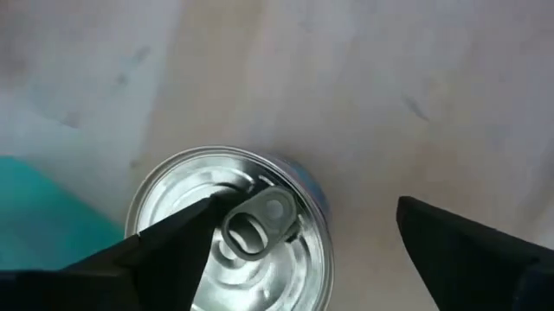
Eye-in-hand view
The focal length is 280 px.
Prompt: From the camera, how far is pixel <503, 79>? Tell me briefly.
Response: Roughly 125 millimetres.

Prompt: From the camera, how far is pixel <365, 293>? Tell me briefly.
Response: Roughly 153 millimetres.

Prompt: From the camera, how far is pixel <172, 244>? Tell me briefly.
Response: Roughly 74 millimetres.

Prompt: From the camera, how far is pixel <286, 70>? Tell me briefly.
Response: Roughly 146 millimetres.

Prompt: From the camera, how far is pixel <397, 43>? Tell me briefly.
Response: Roughly 132 millimetres.

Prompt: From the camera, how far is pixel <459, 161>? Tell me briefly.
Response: Roughly 133 millimetres.

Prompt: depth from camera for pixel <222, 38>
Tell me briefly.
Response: 151 millimetres.

